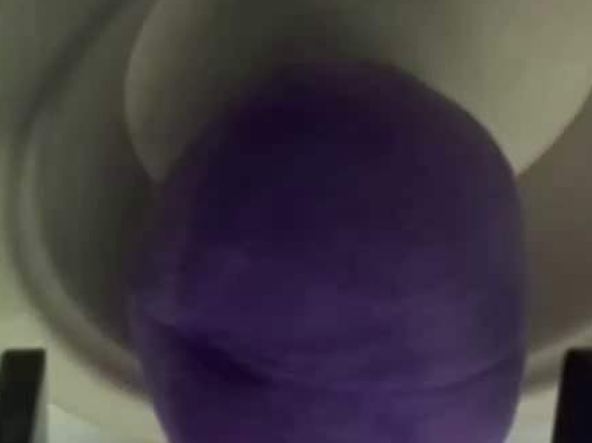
Which lies at a shorter distance from the camera: the surface at column 2, row 138 or the surface at column 82, row 389? Use a full sentence.
For the surface at column 2, row 138 versus the surface at column 82, row 389, closer to the camera is the surface at column 2, row 138.
distance camera the surface at column 422, row 174
Use a full sentence.
In camera coordinates, the surface at column 422, row 174 has a depth of 152 mm.
Which is closer to where the photo was taken from, the surface at column 351, row 198 or the surface at column 76, row 284? Use a full sentence.
Of the two, the surface at column 351, row 198 and the surface at column 76, row 284, the one nearest the camera is the surface at column 351, row 198.
